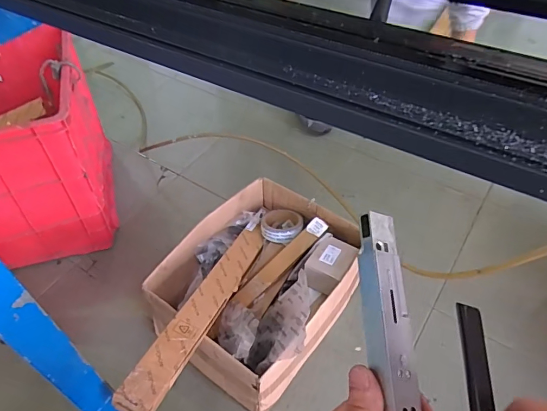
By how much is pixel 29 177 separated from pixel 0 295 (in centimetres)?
55.9

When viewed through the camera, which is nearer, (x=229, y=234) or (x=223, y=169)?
(x=229, y=234)

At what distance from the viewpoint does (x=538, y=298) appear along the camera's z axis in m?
0.972

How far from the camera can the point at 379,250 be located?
32.5 centimetres

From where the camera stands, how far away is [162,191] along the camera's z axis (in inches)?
51.70

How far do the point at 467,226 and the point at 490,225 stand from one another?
0.056 m

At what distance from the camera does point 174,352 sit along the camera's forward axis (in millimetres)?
676

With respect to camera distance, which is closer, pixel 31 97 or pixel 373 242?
pixel 373 242

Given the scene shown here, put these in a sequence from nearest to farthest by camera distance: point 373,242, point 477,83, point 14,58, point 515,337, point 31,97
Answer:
1. point 477,83
2. point 373,242
3. point 515,337
4. point 14,58
5. point 31,97

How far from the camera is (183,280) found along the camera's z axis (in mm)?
944

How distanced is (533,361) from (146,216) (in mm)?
1016

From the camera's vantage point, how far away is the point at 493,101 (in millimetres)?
148

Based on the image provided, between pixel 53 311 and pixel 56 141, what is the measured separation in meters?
0.446

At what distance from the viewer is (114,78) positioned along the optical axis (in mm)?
1678

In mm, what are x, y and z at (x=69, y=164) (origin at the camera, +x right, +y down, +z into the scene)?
(-454, -92, 895)

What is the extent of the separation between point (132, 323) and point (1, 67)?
83.1 centimetres

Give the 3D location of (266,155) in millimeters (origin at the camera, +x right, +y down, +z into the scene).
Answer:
(-25, -172, 1419)

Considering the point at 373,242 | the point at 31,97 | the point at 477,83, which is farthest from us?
the point at 31,97

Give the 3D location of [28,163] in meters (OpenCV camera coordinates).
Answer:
(-0.524, -0.089, 0.857)

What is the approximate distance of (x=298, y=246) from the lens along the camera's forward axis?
3.046 ft

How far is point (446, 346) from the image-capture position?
0.944 meters

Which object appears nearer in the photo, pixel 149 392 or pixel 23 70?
pixel 149 392

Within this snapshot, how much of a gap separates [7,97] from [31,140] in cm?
58.6
